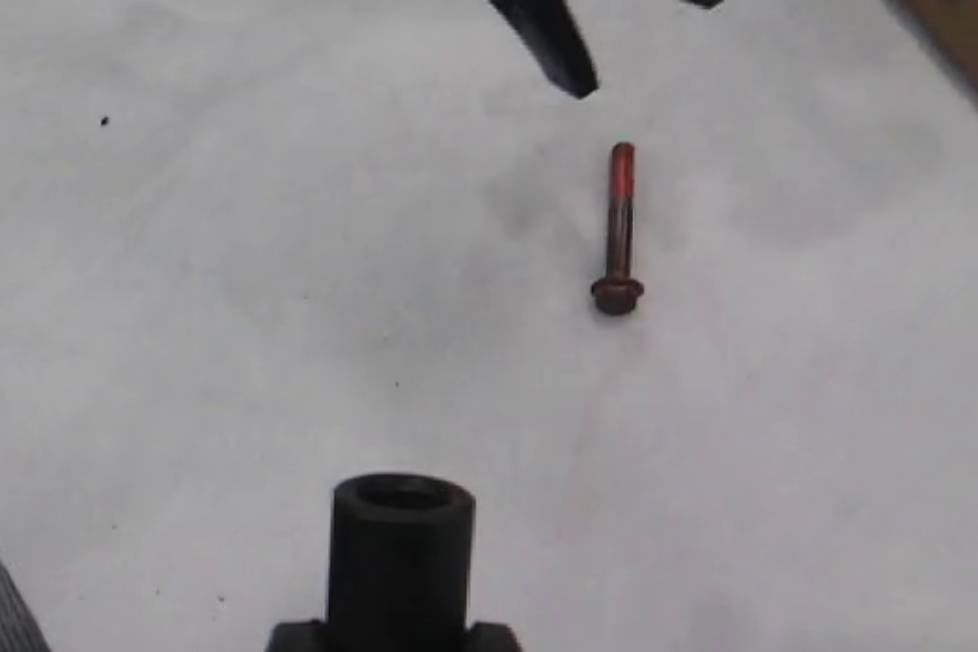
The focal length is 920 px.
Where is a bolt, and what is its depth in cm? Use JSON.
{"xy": [614, 294], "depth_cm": 35.9}
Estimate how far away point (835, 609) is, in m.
0.348
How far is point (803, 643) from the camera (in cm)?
34.4
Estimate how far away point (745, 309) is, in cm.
37.4
